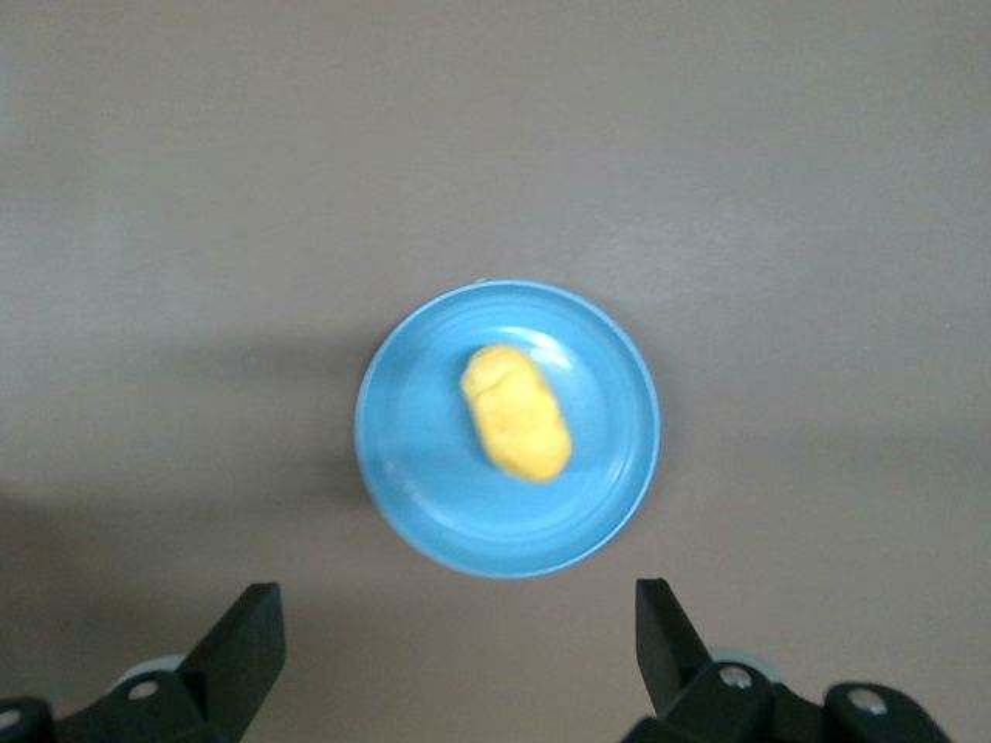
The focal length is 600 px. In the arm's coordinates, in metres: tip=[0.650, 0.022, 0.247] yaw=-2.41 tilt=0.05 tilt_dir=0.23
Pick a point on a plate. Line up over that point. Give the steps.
Plate: at (473, 517)
Going straight down, the gripper lands at: (493, 442)
Gap right in the picture: about -0.017 m
Gap up in the picture: about -0.061 m
Picture right, in the arm's axes = (cos(yaw), sin(yaw)) = (cos(-2.41), sin(-2.41)) = (-0.744, -0.668)
Picture up, in the arm's axes = (-sin(yaw), cos(yaw)) = (0.668, -0.744)
Move = gap right * picture right + gap up * picture up = -0.017 * (-0.744, -0.668) + (-0.061) * (0.668, -0.744) = (-0.028, 0.057) m
New position = tip + move = (0.650, 0.022) + (-0.028, 0.057) = (0.622, 0.079) m
Length of the move = sqrt((-0.028)^2 + 0.057^2) = 0.064 m
Lined up before moving (within 0.02 m)? 0.064 >= 0.02, so no
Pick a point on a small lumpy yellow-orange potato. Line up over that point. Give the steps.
Small lumpy yellow-orange potato: at (521, 426)
Going straight down, the gripper lands at: (493, 442)
Gap right in the picture: about 0.016 m
Gap up in the picture: about 0.009 m
Picture right, in the arm's axes = (cos(yaw), sin(yaw)) = (cos(-2.41), sin(-2.41)) = (-0.744, -0.668)
Picture up, in the arm's axes = (-sin(yaw), cos(yaw)) = (0.668, -0.744)
Move = gap right * picture right + gap up * picture up = 0.016 * (-0.744, -0.668) + 0.009 * (0.668, -0.744) = (-0.006, -0.017) m
New position = tip + move = (0.650, 0.022) + (-0.006, -0.017) = (0.644, 0.005) m
Length of the move = sqrt((-0.006)^2 + (-0.017)^2) = 0.018 m
Lined up before moving (within 0.02 m)? 0.018 < 0.02, so yes
